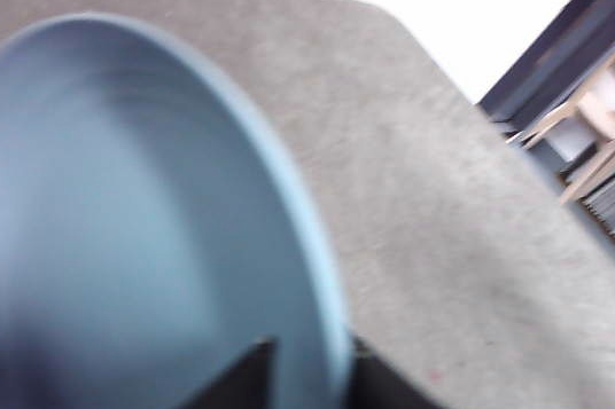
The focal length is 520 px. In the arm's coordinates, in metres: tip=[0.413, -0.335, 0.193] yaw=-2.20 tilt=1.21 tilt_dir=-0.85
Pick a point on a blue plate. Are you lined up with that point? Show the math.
Blue plate: pixel (109, 262)
Going straight down, the gripper lands at: (315, 376)
Error right in the picture: about -0.050 m
Error up in the picture: about 0.062 m
Picture right, in the arm's axes = (cos(yaw), sin(yaw)) = (cos(-2.20), sin(-2.20)) = (-0.589, -0.808)
Picture up, in the arm's axes = (-sin(yaw), cos(yaw)) = (0.808, -0.589)
Move = error right * picture right + error up * picture up = -0.050 * (-0.589, -0.808) + 0.062 * (0.808, -0.589) = (0.080, 0.004) m
New position = tip + move = (0.413, -0.335) + (0.080, 0.004) = (0.493, -0.331) m
Distance to move = sqrt(0.080^2 + 0.004^2) = 0.080 m
Lined up (within 0.02 m)? 0.080 >= 0.02, so no
